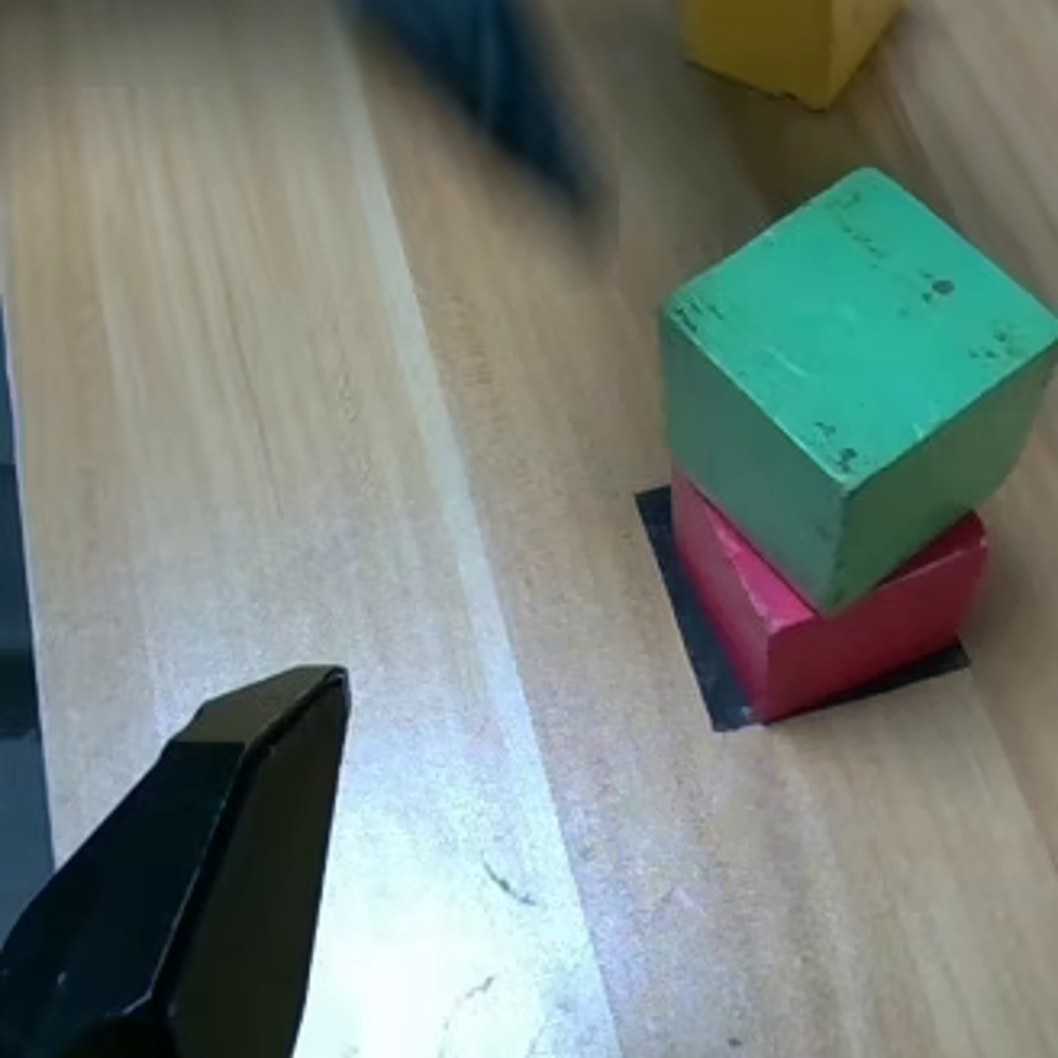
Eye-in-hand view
Work out how far the red block seen at (795, 656) is from the green block seen at (859, 366). Report lengths in inches.
Estimated: 2.2 inches.

What's the distance from my viewpoint to the green block seen at (859, 366) (inches)?
Depth: 6.8 inches.

What would you say the width of the green block seen at (859, 366) is (inches)?
Probably around 2.1 inches.

Give me the range from the camera to the red block seen at (795, 656). Report lengths in inches.
About 8.4 inches from the camera.

